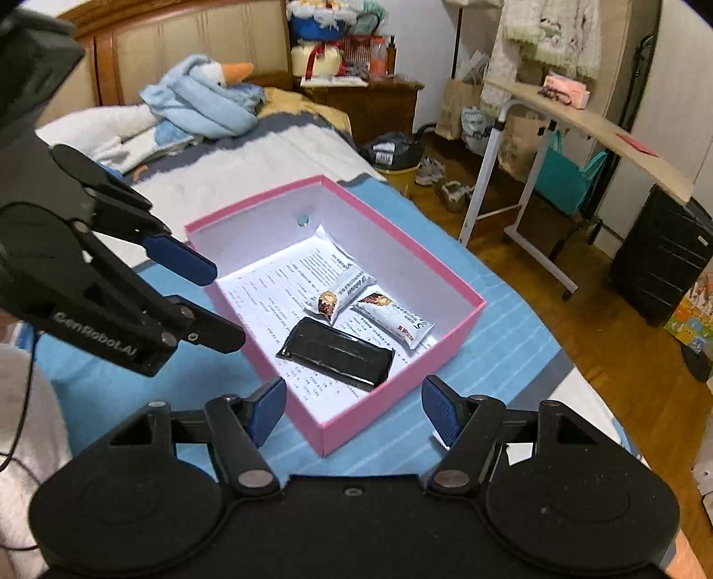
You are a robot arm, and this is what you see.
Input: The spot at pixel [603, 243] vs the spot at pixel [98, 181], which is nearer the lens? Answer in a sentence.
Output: Of the spot at pixel [603, 243] and the spot at pixel [98, 181], the shallower in depth is the spot at pixel [98, 181].
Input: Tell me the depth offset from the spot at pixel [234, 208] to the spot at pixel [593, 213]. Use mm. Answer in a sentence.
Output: With the spot at pixel [234, 208] set to zero depth, the spot at pixel [593, 213] sits at 808 mm.
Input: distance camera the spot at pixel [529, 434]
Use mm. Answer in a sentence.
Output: The distance from the camera to the spot at pixel [529, 434] comes out to 80 mm.
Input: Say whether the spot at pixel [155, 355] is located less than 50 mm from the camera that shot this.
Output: no
